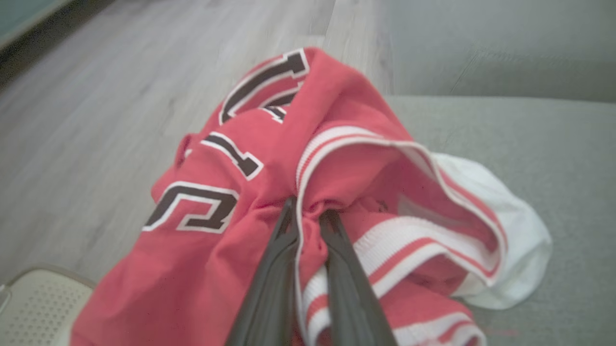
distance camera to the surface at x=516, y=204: 13cm.
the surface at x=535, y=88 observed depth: 31cm.
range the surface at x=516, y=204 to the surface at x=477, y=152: 5cm.
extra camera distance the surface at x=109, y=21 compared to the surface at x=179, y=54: 29cm.
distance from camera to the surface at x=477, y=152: 16cm.
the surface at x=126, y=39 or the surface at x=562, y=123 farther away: The surface at x=126, y=39.
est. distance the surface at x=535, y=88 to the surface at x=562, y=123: 21cm.
